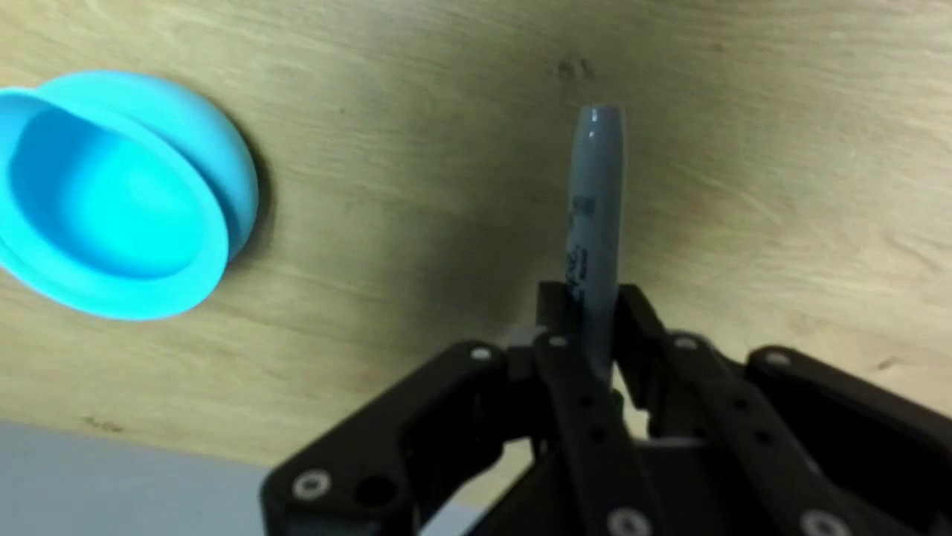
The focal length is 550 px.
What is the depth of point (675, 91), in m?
0.268
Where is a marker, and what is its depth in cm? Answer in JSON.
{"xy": [596, 193], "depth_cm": 15.2}
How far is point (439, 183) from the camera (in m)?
0.294
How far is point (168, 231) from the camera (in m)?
0.264
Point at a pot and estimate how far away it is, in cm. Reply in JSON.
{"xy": [119, 201], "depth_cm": 25.9}
